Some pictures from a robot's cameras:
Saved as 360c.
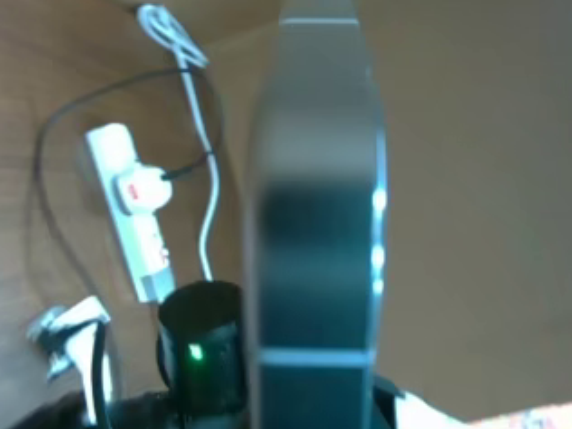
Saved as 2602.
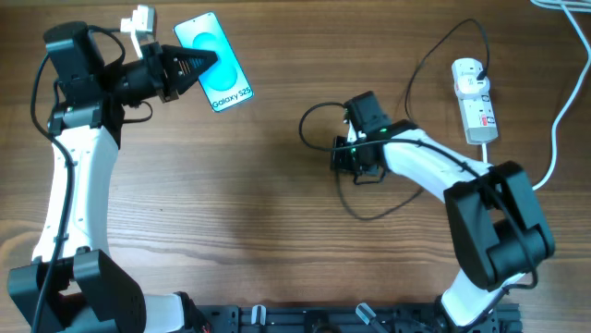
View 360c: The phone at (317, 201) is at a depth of 5 centimeters.
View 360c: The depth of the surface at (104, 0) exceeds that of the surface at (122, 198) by 12 centimeters.
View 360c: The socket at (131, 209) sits 64 centimeters from the camera.
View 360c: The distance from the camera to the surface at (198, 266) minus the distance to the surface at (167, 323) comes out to 49 centimeters.
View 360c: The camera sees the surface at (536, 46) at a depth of 93 centimeters.
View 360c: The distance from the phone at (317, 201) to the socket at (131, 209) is 62 centimeters.
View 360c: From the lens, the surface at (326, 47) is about 7 centimeters away.
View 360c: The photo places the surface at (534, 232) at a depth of 96 centimeters.
